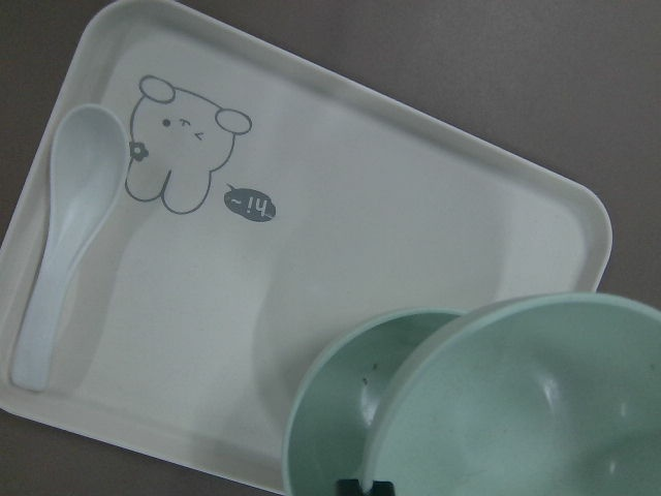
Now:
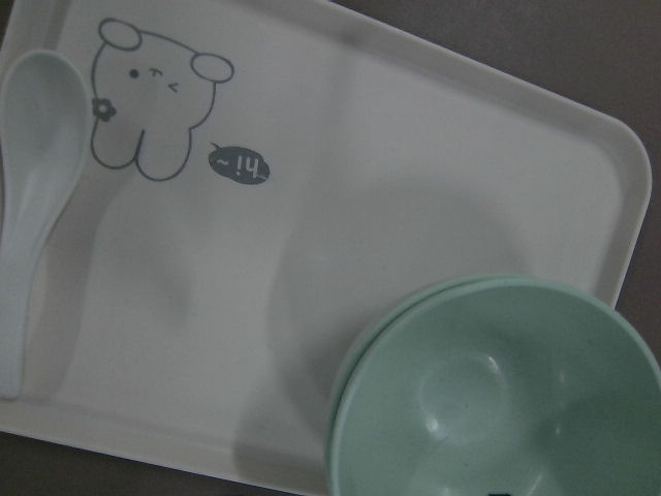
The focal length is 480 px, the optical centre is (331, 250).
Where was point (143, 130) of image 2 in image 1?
[170, 170]
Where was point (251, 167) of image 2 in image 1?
[260, 207]
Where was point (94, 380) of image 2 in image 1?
[111, 381]
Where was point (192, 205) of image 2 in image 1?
[207, 236]
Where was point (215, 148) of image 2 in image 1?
[230, 189]
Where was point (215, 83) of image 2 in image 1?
[235, 134]
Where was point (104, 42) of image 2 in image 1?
[143, 95]
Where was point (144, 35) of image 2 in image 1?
[177, 91]
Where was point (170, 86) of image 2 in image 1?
[196, 135]
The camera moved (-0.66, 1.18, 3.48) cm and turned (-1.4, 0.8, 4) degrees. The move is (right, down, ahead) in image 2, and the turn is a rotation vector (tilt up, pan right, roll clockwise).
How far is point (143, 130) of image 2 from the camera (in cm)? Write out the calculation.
In image 1: (170, 170)
Lens distortion: small
Without the rotation = (170, 170) rotated by (1.4, -0.8, -4) degrees = (156, 169)
Shift in y = 169 - 130 = 39 px
Pixels from centre = 169 - 250 = -81 px
Depth = (focal length * move down - pixels from centre * move ahead) / shift = (480 * 1.18 - (-81) * 3.48) / 39 = (566.4 - (-281.88)) / 39 = 848.28 / 39 = 21.8 cm
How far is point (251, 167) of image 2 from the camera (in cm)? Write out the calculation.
In image 1: (260, 207)
Lens distortion: small
Without the rotation = (260, 207) rotated by (1.4, -0.8, -4) degrees = (250, 200)
Shift in y = 200 - 167 = 33 px
Pixels from centre = 200 - 250 = -50 px
Depth = (focal length * move down - pixels from centre * move ahead) / shift = (480 * 1.18 - (-50) * 3.48) / 33 = (566.4 - (-174)) / 33 = 740.4 / 33 = 22.4 cm
